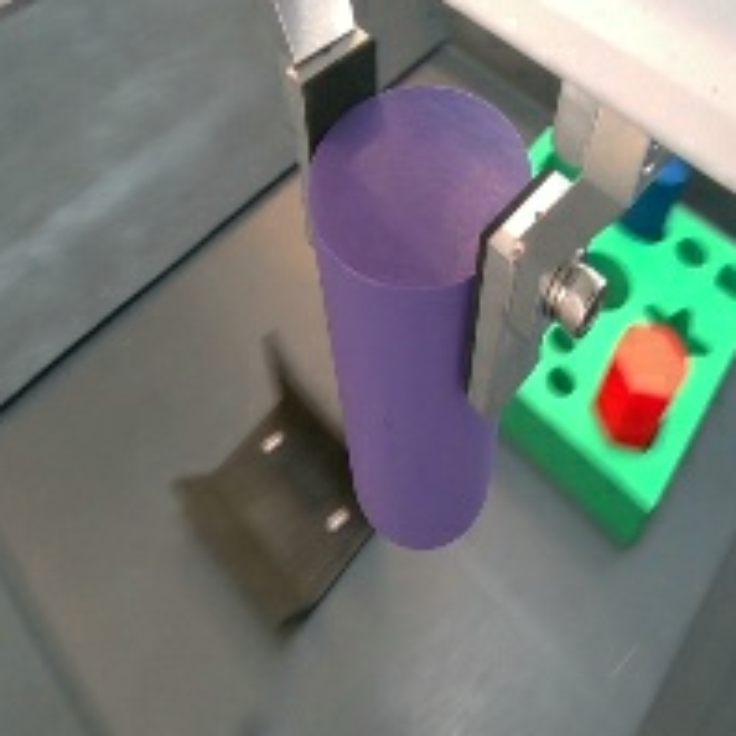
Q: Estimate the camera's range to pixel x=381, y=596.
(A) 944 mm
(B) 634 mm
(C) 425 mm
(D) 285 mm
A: (C)
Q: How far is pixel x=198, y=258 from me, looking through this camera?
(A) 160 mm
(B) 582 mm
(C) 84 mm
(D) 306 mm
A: (B)
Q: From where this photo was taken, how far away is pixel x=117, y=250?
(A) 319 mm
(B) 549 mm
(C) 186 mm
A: (B)
